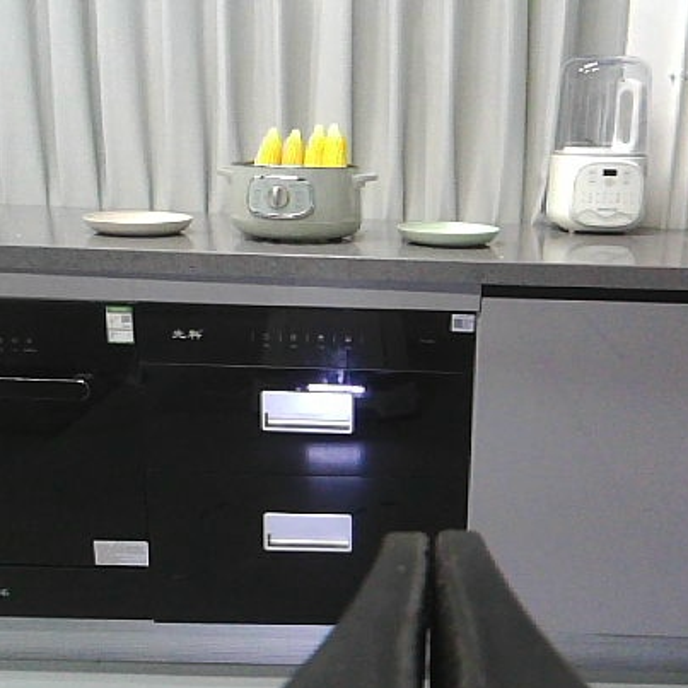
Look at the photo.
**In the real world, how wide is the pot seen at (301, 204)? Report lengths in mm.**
128

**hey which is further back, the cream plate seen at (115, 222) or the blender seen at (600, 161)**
blender

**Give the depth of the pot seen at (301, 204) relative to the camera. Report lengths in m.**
1.501

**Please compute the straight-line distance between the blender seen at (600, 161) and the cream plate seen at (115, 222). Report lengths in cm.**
97.7

